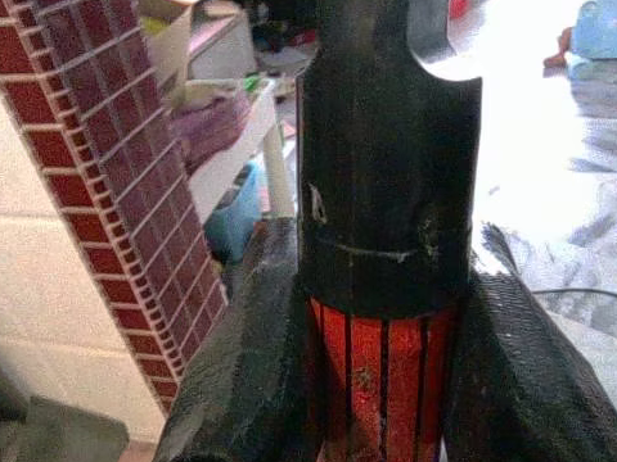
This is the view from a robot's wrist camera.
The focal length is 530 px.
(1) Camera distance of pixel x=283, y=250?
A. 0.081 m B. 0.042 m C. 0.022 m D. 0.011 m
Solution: A. 0.081 m
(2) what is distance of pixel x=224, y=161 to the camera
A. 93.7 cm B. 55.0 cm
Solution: A. 93.7 cm
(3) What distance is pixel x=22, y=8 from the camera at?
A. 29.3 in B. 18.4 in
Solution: B. 18.4 in
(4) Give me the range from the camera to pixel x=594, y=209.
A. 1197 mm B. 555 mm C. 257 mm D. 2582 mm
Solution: A. 1197 mm
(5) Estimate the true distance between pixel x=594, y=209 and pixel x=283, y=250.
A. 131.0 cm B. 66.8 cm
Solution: A. 131.0 cm
